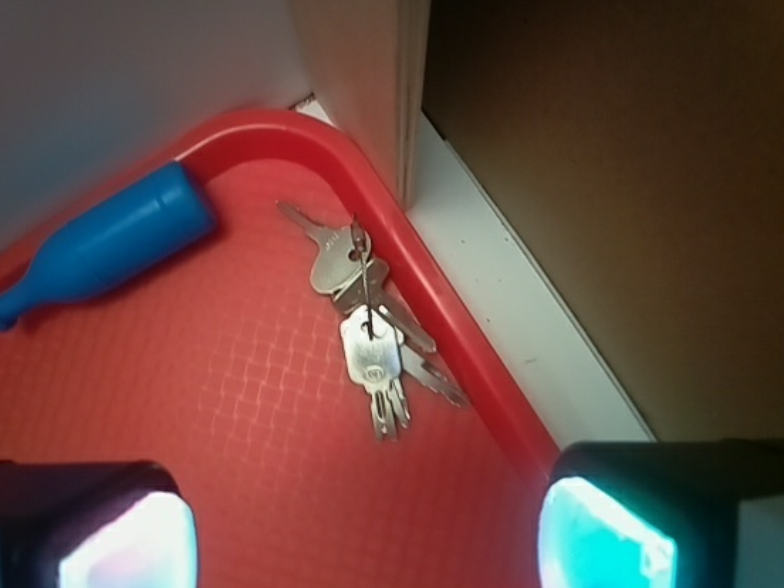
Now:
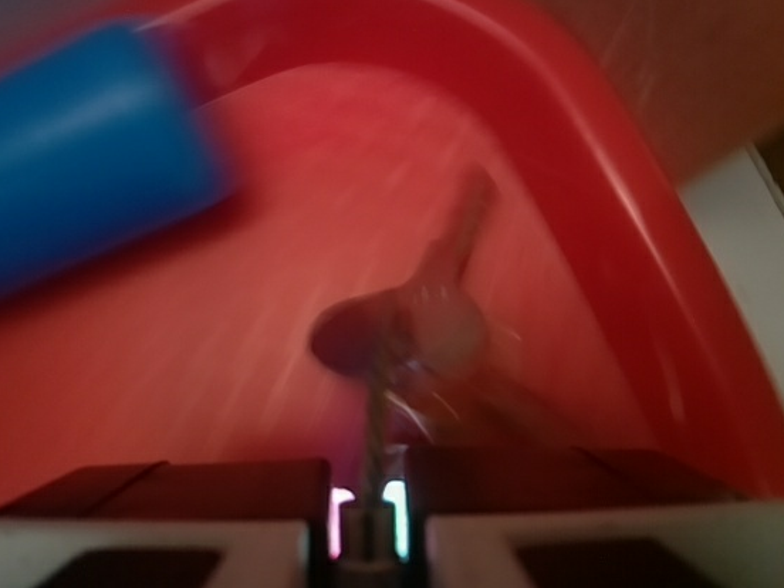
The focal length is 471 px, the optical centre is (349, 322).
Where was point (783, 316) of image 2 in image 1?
[519, 239]
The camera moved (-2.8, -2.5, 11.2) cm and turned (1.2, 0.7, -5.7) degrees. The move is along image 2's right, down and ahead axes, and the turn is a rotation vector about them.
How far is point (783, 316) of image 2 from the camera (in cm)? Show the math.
In image 1: (519, 239)
Lens distortion: too large to triangulate
Estimated depth ≈ 10.6 cm
